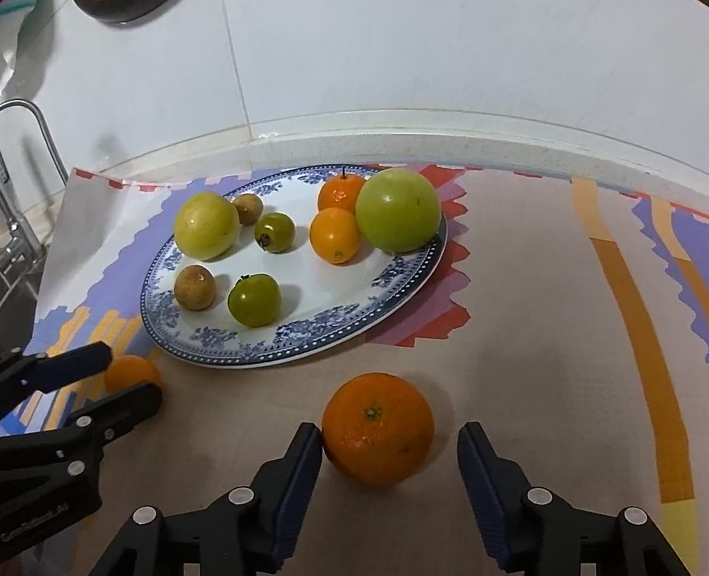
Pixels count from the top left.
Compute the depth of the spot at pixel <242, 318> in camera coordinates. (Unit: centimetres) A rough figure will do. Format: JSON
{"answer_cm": 18}
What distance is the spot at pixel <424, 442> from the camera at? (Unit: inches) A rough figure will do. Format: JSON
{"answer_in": 4}
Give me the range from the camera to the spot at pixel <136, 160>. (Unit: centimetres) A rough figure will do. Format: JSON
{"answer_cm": 37}
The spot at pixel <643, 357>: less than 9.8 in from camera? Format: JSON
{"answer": true}
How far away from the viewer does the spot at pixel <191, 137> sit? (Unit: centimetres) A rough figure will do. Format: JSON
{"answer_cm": 34}
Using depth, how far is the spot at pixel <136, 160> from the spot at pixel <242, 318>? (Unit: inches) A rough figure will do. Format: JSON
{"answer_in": 14}
